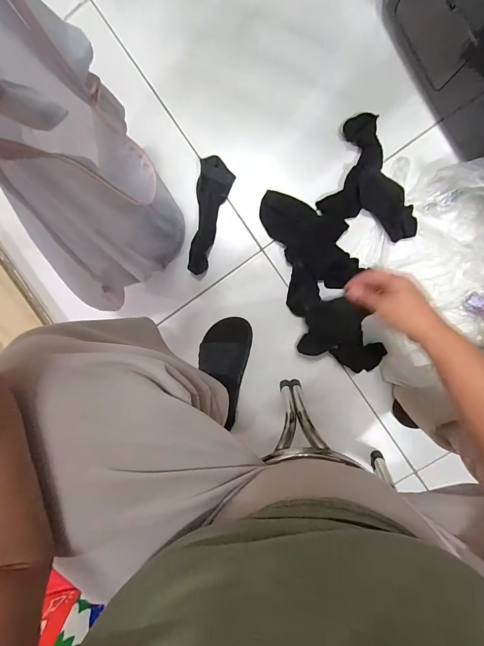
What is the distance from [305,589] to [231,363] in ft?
1.498

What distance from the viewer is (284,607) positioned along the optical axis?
6.75 inches

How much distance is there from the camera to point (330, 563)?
191 millimetres

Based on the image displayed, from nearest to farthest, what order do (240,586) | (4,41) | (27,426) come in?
(240,586), (27,426), (4,41)

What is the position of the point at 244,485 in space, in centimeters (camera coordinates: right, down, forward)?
(0.2, 17.5, 33.4)

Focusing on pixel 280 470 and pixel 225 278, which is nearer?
pixel 280 470

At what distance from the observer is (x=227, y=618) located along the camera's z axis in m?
0.169

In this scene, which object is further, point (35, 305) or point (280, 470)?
point (35, 305)

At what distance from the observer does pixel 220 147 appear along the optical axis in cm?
63.2

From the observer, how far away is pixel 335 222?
608 mm

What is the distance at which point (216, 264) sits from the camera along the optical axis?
0.650 m

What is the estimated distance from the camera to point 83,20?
0.603 m

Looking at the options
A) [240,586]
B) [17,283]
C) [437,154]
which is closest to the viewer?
[240,586]

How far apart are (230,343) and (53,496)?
16.91 inches

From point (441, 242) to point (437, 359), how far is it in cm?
33.7

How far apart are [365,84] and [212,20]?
1.063 ft

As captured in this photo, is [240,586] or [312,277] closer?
[240,586]

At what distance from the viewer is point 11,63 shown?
36.6 centimetres

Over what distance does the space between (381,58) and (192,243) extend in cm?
49.0

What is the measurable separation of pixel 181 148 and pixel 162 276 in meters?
0.258

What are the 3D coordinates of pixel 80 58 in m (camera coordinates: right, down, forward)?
(-0.195, -0.318, 0.374)

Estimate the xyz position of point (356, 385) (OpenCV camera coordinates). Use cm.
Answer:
(24.4, 13.3, 66.4)

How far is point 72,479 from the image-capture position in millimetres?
235
